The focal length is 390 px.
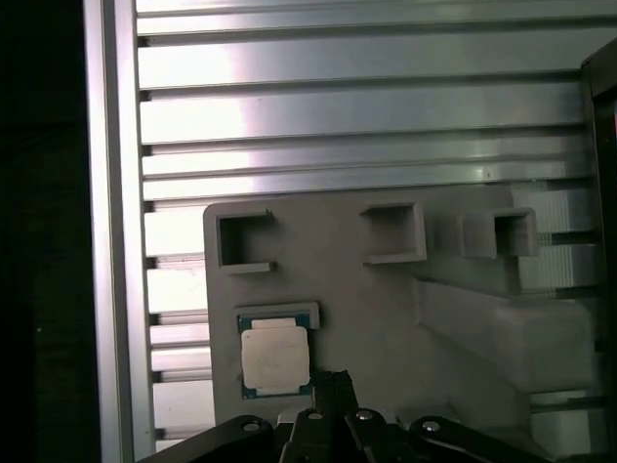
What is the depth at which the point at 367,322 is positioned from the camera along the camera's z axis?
0.27 metres

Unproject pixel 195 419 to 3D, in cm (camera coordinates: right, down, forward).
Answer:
(-7.9, 13.1, 26.7)

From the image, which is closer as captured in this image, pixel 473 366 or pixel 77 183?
pixel 473 366

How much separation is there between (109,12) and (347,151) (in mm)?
199

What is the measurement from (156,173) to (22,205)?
1.08 metres

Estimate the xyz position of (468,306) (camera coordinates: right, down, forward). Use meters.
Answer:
(0.075, 0.035, 0.181)

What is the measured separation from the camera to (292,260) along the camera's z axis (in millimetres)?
268

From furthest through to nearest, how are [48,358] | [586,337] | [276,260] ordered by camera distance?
1. [48,358]
2. [276,260]
3. [586,337]

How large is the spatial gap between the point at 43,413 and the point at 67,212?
566 millimetres

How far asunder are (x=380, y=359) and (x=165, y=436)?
159 millimetres

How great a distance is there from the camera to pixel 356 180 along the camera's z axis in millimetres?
278

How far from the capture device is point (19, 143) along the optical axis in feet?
3.58

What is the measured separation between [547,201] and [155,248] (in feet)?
0.93

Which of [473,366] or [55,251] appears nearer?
[473,366]

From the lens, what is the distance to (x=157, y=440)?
0.27 meters

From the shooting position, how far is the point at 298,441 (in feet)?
0.31

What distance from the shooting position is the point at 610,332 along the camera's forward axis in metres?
0.26

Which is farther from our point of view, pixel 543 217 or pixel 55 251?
pixel 55 251

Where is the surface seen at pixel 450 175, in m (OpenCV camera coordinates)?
(0.102, -0.040, 0.279)

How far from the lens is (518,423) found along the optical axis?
26.7 cm

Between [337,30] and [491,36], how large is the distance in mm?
114

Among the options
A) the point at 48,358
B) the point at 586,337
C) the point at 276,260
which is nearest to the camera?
the point at 586,337

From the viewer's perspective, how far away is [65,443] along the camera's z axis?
106.1cm
